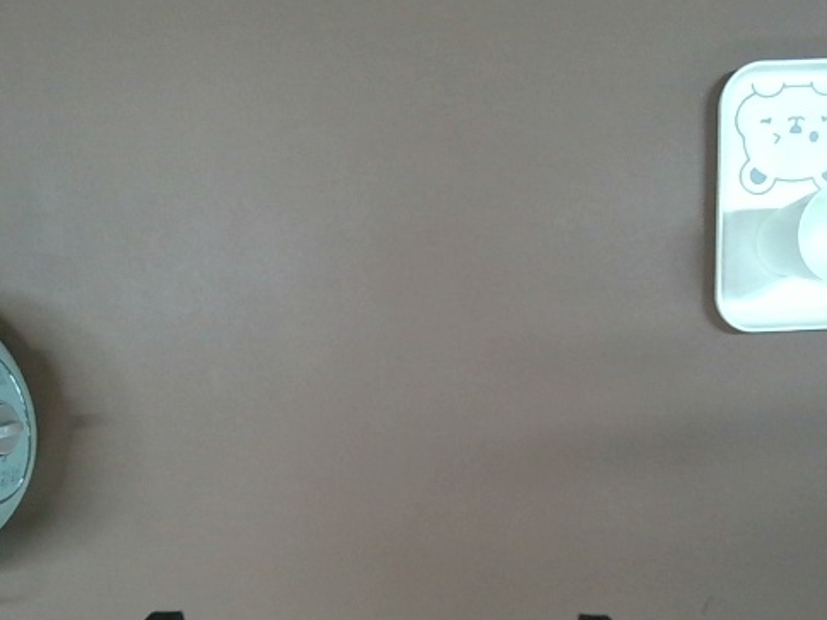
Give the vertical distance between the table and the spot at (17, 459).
It's 6.4 centimeters up.
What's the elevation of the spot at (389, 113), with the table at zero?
Its height is 0.0 centimeters.
